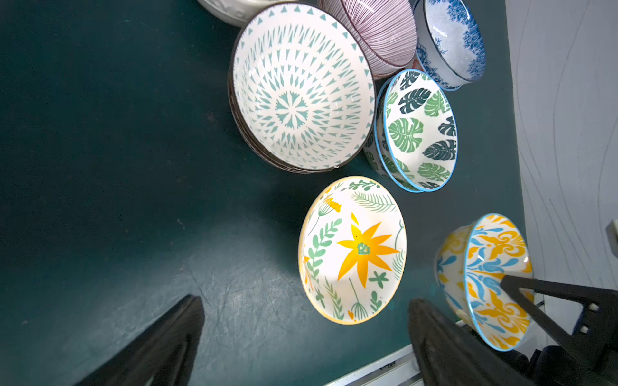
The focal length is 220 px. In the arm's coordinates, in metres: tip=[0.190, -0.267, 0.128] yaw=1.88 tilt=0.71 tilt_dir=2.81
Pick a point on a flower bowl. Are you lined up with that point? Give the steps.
Flower bowl: pixel (352, 243)
Going straight down, the gripper lands at: (247, 256)
Offset right in the picture ≈ 0.107 m
Offset up in the picture ≈ 0.006 m
Picture right, in the arm's axes = (cos(yaw), sin(yaw)) = (cos(1.88), sin(1.88)) = (-0.304, 0.953)
Picture up, in the arm's axes = (-sin(yaw), cos(yaw)) = (-0.953, -0.304)
Move = offset right · picture right + offset up · picture up = 0.107 · (-0.304, 0.953) + 0.006 · (-0.953, -0.304) = (-0.038, 0.100) m
Goal = tip + move = (0.190, -0.267) + (-0.038, 0.100) = (0.152, -0.167) m
Distance to move = √((-0.038)² + 0.100²) = 0.107 m
Lined up (within 0.02 m)? 0.107 ≥ 0.02, so no
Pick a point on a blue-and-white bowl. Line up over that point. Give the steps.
Blue-and-white bowl: pixel (451, 47)
Going straight down, the gripper lands at: (247, 256)
Offset right in the picture ≈ 0.254 m
Offset up in the picture ≈ 0.240 m
Picture right, in the arm's axes = (cos(yaw), sin(yaw)) = (cos(1.88), sin(1.88)) = (-0.304, 0.953)
Picture up, in the arm's axes = (-sin(yaw), cos(yaw)) = (-0.953, -0.304)
Move = offset right · picture right + offset up · picture up = 0.254 · (-0.304, 0.953) + 0.240 · (-0.953, -0.304) = (-0.306, 0.169) m
Goal = tip + move = (0.190, -0.267) + (-0.306, 0.169) = (-0.116, -0.098) m
Distance to move = √((-0.306)² + 0.169²) = 0.350 m
Lined up already (within 0.02 m)? 0.350 ≥ 0.02, so no
